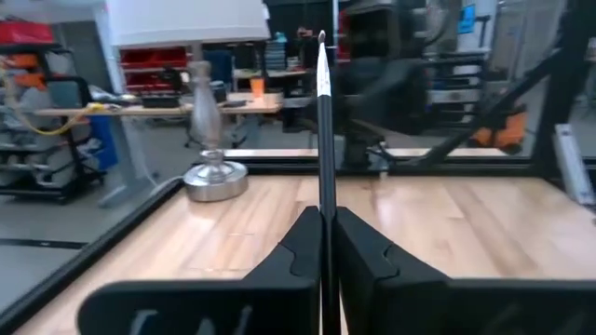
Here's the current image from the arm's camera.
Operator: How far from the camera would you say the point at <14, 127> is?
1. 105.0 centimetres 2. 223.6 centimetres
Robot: 2
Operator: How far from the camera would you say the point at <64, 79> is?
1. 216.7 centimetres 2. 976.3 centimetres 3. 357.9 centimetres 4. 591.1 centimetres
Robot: 1
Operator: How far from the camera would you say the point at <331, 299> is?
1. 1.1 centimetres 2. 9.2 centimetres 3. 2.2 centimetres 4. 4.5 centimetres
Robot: 2
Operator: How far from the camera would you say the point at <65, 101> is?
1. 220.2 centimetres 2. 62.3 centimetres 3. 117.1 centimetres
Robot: 1
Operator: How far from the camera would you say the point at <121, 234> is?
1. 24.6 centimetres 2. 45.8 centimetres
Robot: 2
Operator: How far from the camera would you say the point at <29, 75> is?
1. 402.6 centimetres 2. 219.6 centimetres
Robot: 2
